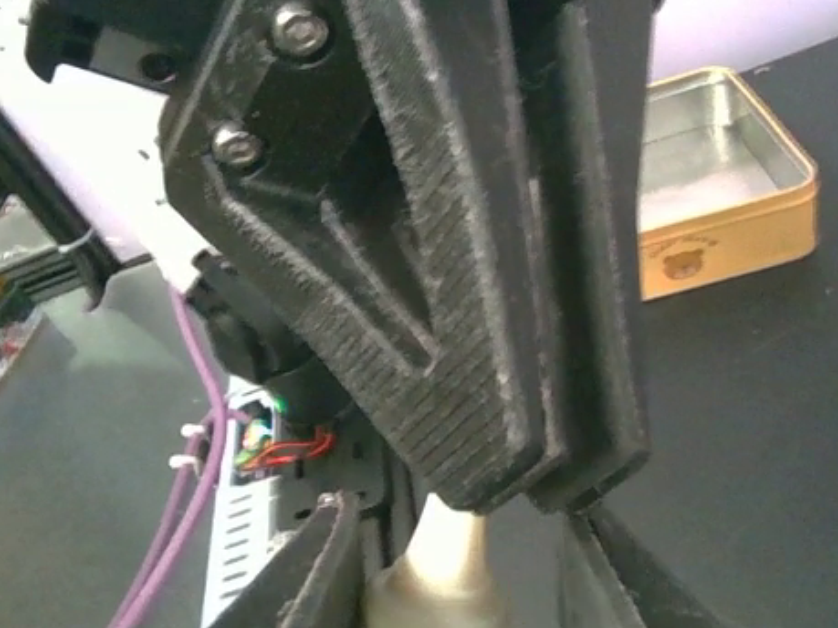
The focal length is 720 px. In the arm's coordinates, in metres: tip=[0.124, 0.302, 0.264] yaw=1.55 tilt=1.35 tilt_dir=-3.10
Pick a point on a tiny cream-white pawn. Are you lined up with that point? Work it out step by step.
Tiny cream-white pawn: pixel (435, 607)
Spot straight below the gripper: (462, 539)
Error right in the picture ≈ -0.004 m
Error up in the picture ≈ -0.008 m
Picture right, in the arm's axes = (cos(yaw), sin(yaw)) = (cos(1.55), sin(1.55)) = (0.021, 1.000)
Picture up, in the arm's axes = (-sin(yaw), cos(yaw)) = (-1.000, 0.021)
Move = error right * picture right + error up * picture up = -0.004 * (0.021, 1.000) + (-0.008) * (-1.000, 0.021) = (0.008, -0.004) m
Target = tip + move = (0.124, 0.302) + (0.008, -0.004) = (0.132, 0.298) m
Length of the move = sqrt(0.008^2 + (-0.004)^2) = 0.009 m
Lined up (within 0.02 m)? 0.009 < 0.02, so yes
